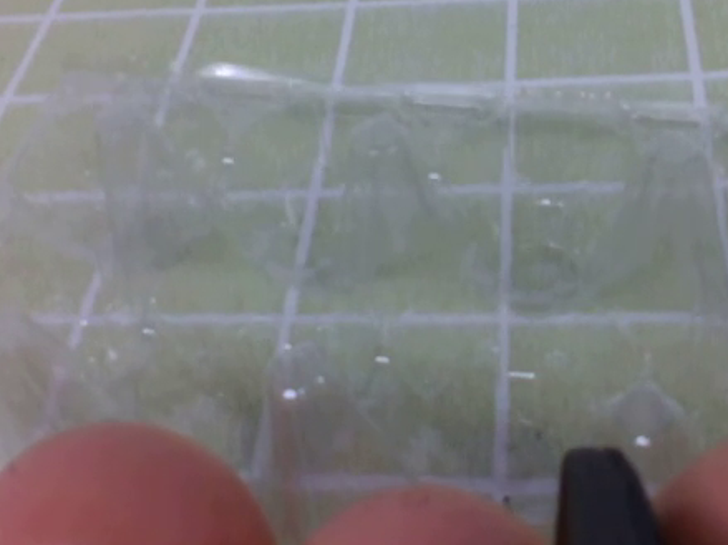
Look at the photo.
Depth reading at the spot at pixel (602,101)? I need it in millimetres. 269
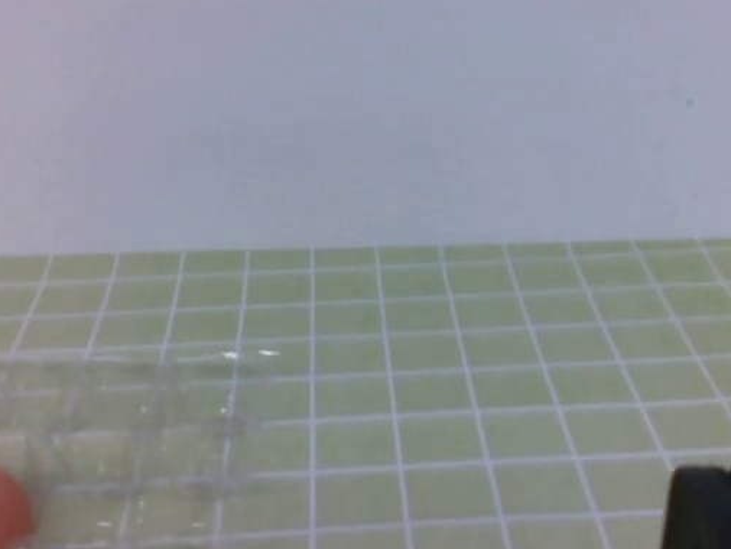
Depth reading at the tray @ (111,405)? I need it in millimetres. 517
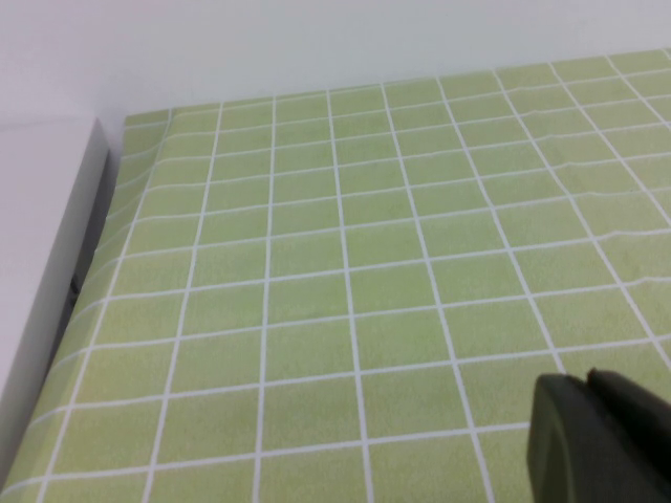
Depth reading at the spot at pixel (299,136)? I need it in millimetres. 620
